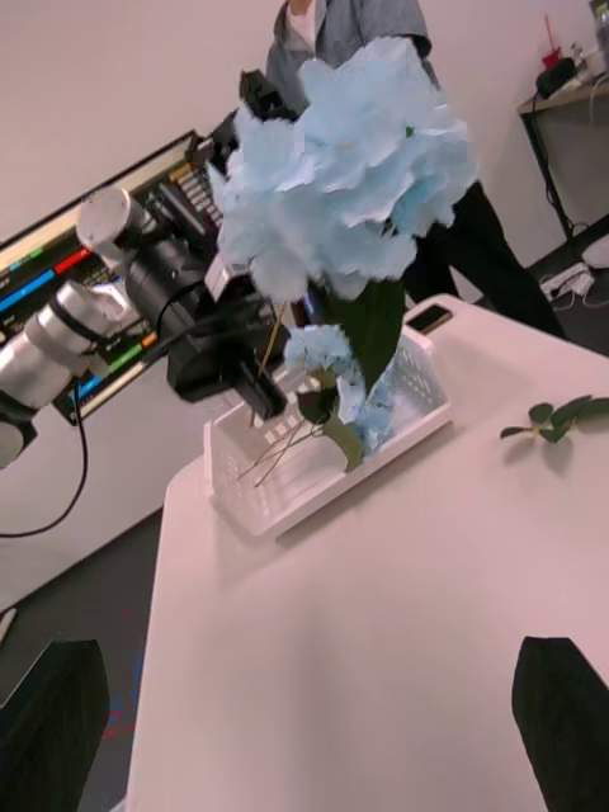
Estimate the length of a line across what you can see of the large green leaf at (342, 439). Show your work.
Real size ≈ 7.1 cm
Edges: (330, 418), (358, 464)
Size in pixels = √((358 - 330)² + (464 - 418)²) = 54 px
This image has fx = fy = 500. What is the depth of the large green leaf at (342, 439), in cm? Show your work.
Distance = focal length · real size / size in pixels = 500 · 7.1 / 54 = 65.7 cm
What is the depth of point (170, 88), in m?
1.973
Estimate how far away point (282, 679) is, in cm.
52.2
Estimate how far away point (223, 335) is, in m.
0.419
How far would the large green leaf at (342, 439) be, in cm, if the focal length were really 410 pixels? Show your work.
Distance = focal length · real size / size in pixels = 410 · 7.1 / 54 = 53.9 cm
